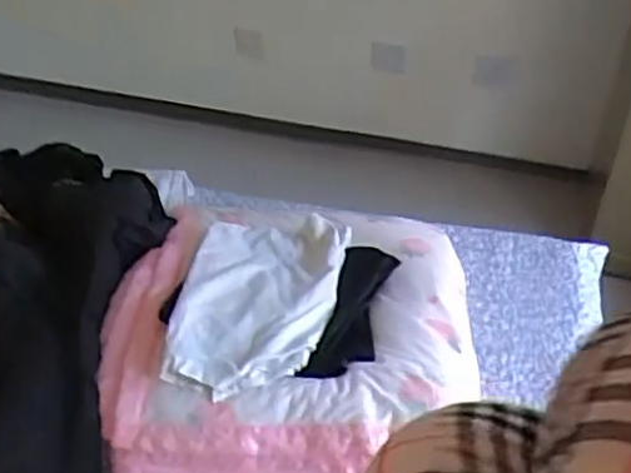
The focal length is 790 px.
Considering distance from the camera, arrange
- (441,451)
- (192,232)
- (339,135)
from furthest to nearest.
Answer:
(339,135), (192,232), (441,451)

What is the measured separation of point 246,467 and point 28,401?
30.1 centimetres

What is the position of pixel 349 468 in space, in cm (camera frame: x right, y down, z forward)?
(3.9, 26.2, 89.4)

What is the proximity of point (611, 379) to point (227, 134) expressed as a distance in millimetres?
2480

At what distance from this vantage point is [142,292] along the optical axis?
1060 millimetres

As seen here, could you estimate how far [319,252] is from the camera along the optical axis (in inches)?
45.40

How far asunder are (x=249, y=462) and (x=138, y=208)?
0.47 m

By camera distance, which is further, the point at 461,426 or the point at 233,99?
the point at 233,99

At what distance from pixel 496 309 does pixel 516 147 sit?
55.48 inches

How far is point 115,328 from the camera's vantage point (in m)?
1.03

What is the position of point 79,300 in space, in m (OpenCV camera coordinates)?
(-0.335, 0.091, 1.120)

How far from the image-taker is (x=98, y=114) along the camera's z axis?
2.77 m

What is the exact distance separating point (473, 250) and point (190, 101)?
5.552 feet

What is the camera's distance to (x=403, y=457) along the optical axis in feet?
1.02

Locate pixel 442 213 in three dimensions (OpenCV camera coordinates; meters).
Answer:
(0.453, -0.083, 2.805)

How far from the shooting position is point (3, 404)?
0.98 meters

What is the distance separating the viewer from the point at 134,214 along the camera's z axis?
3.952 feet

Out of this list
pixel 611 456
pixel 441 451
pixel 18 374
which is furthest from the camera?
pixel 18 374

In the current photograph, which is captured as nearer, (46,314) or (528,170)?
(46,314)

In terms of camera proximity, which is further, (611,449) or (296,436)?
(296,436)

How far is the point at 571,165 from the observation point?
8.663ft

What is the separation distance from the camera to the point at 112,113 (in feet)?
9.16

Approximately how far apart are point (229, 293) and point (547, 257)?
0.58 m
